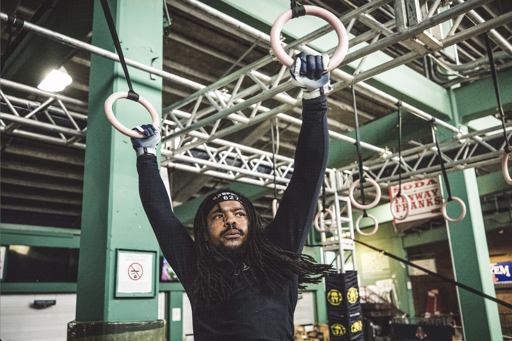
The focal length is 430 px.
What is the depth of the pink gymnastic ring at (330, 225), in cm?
632.4
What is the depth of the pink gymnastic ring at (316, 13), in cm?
145.2
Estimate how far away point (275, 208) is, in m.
5.074
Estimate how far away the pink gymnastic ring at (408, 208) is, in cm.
566.8
